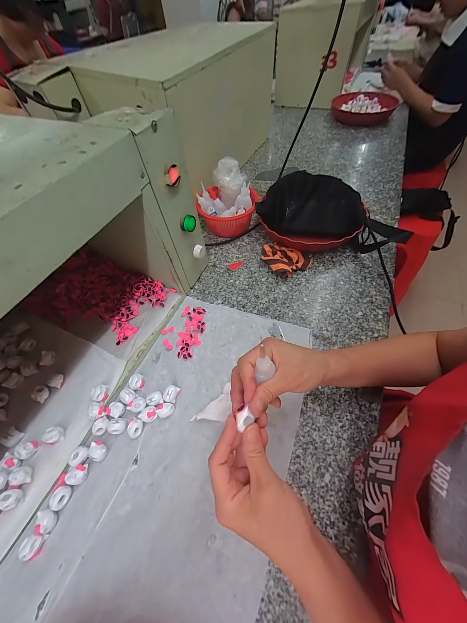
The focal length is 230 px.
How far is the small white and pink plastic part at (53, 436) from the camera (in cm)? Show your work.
Edges: (41, 441), (64, 430)
Actual span ~ 3.7 cm
Span in the image = sqrt((64 - 41)**2 + (441 - 430)**2) = 25 px
Distance from the camera = focal length * actual span / span in the image = 230 * 3.7 / 25 = 34.0 cm
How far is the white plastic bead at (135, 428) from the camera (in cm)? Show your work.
Edges: (135, 417), (135, 439)
Actual span ~ 3.4 cm
Span in the image = 439 - 417 = 22 px
Distance from the camera = focal length * actual span / span in the image = 230 * 3.4 / 22 = 35.5 cm
